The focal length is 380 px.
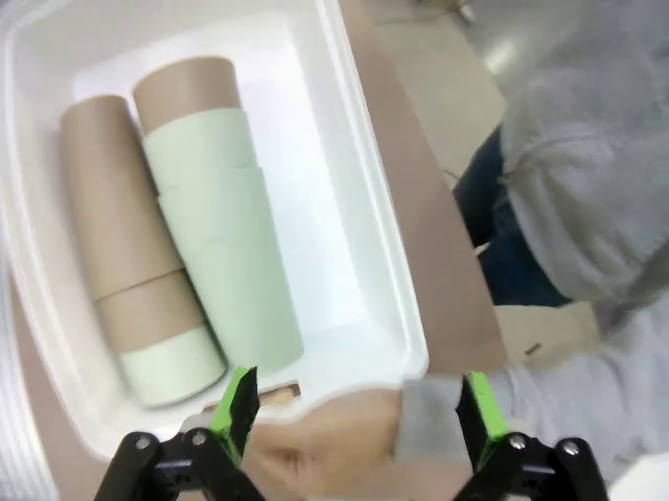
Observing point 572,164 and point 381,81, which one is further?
point 381,81

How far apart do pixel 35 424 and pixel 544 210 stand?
27.63 inches

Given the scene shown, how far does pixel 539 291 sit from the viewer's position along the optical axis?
533 mm

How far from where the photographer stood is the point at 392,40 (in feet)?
5.642

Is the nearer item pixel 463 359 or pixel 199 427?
pixel 199 427

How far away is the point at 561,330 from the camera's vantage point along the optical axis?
1.432 metres

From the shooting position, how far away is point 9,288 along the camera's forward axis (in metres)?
0.361

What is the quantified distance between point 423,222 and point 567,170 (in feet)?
0.617

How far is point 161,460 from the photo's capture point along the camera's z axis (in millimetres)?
85

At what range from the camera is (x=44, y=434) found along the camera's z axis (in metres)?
0.330

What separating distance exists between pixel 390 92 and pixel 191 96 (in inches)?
13.75

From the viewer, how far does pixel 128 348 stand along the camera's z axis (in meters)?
0.251

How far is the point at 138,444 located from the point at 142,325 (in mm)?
187

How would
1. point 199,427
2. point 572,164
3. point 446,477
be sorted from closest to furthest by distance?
point 199,427
point 572,164
point 446,477

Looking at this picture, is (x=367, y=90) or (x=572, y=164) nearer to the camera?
(x=572, y=164)

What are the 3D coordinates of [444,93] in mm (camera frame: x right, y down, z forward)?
(547, -849, 1677)

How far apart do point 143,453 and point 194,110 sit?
21.7cm

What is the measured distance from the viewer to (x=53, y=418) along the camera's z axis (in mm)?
338

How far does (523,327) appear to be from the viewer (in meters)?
1.412

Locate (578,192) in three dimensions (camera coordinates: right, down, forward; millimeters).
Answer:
(272, -80, 352)

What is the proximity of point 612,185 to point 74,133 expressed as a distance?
491mm

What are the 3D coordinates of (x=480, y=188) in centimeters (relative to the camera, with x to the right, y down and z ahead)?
(27.2, -14.1, 65.4)

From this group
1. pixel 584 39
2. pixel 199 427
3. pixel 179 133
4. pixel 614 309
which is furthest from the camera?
pixel 614 309
